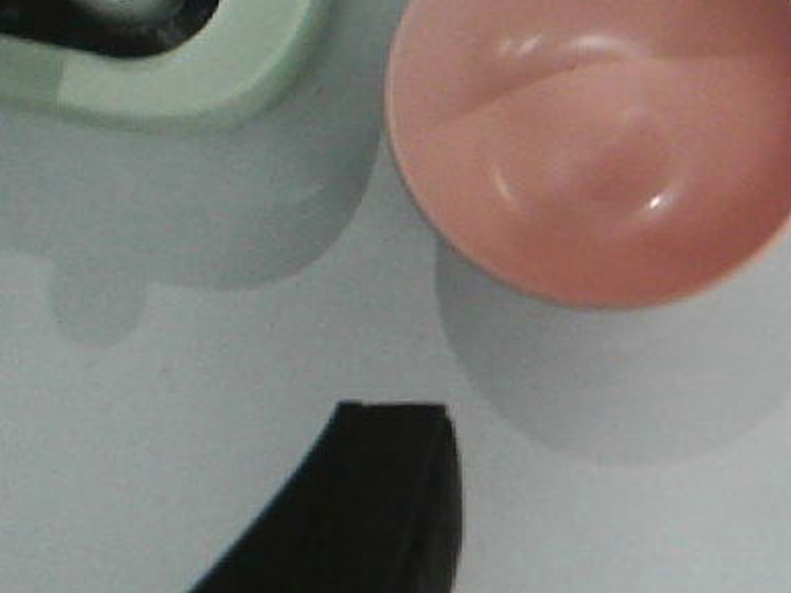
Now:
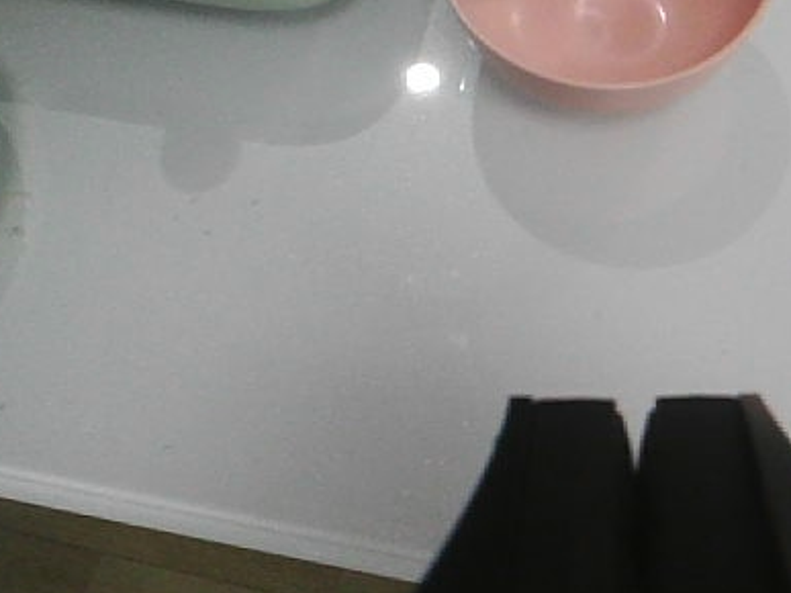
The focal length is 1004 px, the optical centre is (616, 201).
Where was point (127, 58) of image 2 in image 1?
[9, 163]
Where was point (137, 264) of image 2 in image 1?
[23, 448]
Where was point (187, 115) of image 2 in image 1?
[82, 246]
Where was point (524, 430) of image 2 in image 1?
on the gripper
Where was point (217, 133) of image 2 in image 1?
[119, 272]
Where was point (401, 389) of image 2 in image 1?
out of view
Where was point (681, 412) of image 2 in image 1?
on the gripper
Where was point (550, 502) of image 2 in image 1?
on the gripper
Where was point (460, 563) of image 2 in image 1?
on the gripper
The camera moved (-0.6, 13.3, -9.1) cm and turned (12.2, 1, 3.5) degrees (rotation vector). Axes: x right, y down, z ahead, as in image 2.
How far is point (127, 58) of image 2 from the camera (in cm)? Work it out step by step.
In image 1: (9, 163)
Lens distortion: small
With the camera's turn undone = (9, 163) rotated by (-12.2, -1, -3.5) degrees = (-22, 418)
Disparity in y = 418 - 58 = 360 px
Pixels from centre = 418 - 201 = 217 px
Depth = (focal length × move down - pixels from centre × move ahead) / disparity = (1004 × 13.3 - 217 × (-9.1)) / 360 = (13353.2 - (-1974.7)) / 360 = 15327.9 / 360 = 42.6 cm
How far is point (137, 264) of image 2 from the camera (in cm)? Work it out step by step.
In image 1: (23, 448)
Lens distortion: small
With the camera's turn undone = (23, 448) rotated by (-12.2, -1, -3.5) degrees = (-28, 737)
Disparity in y = 737 - 264 = 473 px
Pixels from centre = 737 - 201 = 536 px
Depth = (focal length × move down - pixels from centre × move ahead) / disparity = (1004 × 13.3 - 536 × (-9.1)) / 473 = (13353.2 - (-4877.6)) / 473 = 18230.8 / 473 = 38.5 cm
